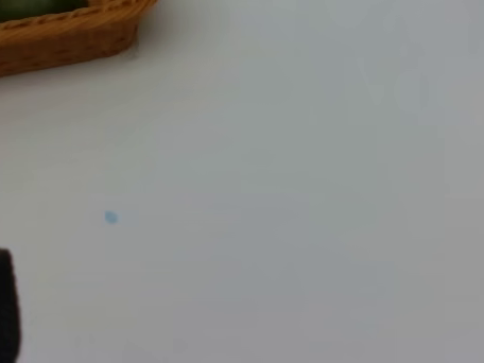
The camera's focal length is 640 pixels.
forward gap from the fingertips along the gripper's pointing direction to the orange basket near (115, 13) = 36.3 cm
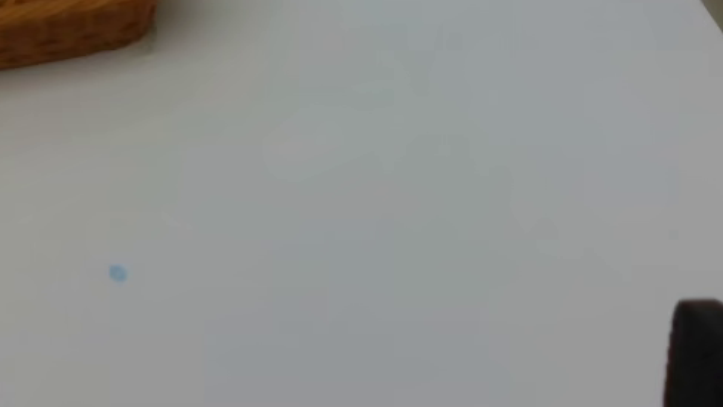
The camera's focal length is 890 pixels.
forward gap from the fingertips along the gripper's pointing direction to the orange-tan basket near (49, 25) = 37.3 cm
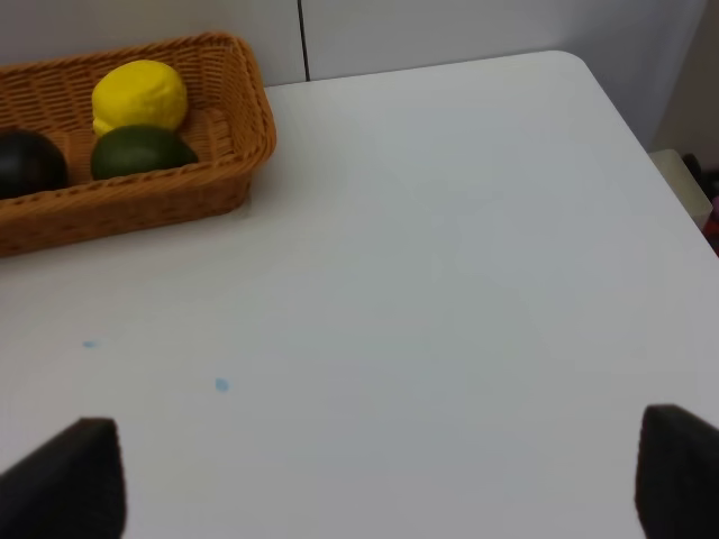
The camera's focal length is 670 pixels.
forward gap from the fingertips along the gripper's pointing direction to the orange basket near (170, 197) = 37.3 cm
